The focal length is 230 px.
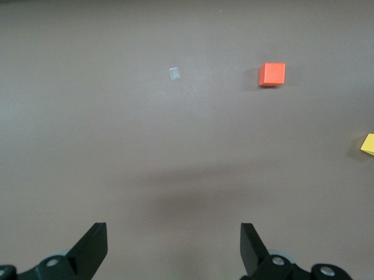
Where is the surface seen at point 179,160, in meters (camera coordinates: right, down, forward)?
(-0.025, 0.050, 0.623)

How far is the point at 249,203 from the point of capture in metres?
0.635

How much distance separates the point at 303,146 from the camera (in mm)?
611

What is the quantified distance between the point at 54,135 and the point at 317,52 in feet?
2.421

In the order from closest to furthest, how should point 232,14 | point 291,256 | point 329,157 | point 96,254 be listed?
point 96,254 < point 232,14 < point 329,157 < point 291,256

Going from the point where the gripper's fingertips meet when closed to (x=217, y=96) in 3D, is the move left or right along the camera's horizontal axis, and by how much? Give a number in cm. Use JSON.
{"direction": "right", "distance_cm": 8.6}

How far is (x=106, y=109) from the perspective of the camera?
608 millimetres

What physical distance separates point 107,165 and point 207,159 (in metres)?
0.277

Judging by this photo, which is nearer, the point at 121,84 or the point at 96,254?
the point at 96,254

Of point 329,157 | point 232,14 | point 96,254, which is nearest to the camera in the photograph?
point 96,254

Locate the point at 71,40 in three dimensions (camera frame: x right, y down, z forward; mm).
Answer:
(-308, -266, 587)

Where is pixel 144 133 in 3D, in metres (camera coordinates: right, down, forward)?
(-0.121, -0.025, 0.615)

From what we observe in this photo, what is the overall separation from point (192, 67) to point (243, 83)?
0.453 ft

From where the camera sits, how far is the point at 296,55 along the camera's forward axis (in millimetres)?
581

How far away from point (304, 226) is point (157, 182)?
1.428ft

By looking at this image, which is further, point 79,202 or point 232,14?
point 79,202

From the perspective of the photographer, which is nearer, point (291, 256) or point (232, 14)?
point (232, 14)

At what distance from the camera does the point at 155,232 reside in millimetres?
650

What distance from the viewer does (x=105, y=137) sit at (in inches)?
24.33

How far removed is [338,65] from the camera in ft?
1.911

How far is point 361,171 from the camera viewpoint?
61.6cm

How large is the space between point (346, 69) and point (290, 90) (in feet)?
0.504

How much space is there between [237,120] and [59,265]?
550 mm

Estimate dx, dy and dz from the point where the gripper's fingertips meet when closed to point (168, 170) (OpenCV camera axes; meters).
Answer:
(-0.044, 0.016, 0.463)

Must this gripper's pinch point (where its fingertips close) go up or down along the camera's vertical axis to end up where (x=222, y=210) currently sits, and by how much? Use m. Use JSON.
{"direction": "down", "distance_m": 0.131}

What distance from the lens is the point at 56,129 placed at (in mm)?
618

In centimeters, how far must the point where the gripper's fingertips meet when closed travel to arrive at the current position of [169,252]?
56.0
